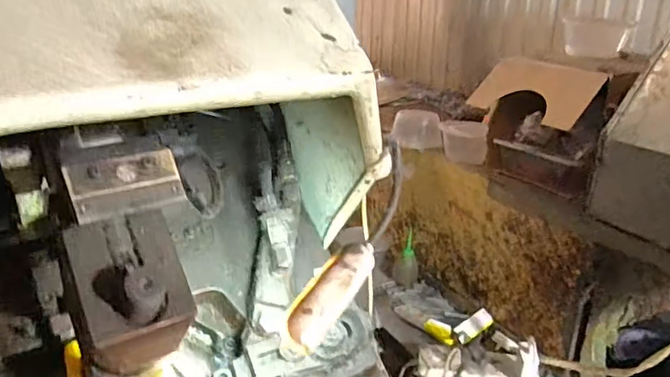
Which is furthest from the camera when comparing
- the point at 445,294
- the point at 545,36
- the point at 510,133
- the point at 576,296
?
the point at 545,36

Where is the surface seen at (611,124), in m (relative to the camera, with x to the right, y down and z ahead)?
(0.468, -0.109, 0.871)

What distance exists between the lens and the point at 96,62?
0.815 ft

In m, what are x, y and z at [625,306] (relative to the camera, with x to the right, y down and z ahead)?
(0.581, 0.236, 1.029)

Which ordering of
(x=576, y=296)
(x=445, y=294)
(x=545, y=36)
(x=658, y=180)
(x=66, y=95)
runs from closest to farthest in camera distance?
(x=66, y=95)
(x=658, y=180)
(x=576, y=296)
(x=445, y=294)
(x=545, y=36)

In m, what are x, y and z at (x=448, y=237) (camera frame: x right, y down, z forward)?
(0.284, 0.121, 1.282)

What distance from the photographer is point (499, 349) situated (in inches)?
44.33

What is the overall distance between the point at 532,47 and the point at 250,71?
170.0cm

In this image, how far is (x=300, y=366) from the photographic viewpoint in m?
0.464

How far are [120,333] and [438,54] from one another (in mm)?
2217

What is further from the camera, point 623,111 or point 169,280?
point 623,111

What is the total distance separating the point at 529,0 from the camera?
175.1 centimetres

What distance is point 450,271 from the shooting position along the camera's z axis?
51.45 inches

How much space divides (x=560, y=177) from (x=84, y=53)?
36.61 inches

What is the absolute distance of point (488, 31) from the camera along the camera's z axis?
1.964 meters

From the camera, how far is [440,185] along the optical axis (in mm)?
1266

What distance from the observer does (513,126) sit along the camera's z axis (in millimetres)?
1119

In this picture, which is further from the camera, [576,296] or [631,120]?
[576,296]

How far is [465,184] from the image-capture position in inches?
46.51

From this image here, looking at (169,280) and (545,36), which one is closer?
(169,280)

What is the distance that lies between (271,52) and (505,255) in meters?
0.941

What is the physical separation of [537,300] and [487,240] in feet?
0.556

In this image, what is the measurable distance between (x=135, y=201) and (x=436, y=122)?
1.133 metres
